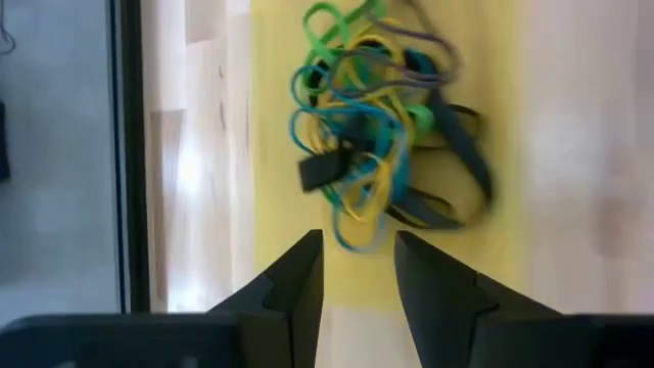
To grasp the shallow yellow plastic bin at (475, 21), the jaws have to slide right.
The gripper's vertical error to the shallow yellow plastic bin, expressed in its own frame, is 81mm up.
Looking down the gripper's axis, the fingertips are behind the shallow yellow plastic bin by 119mm.
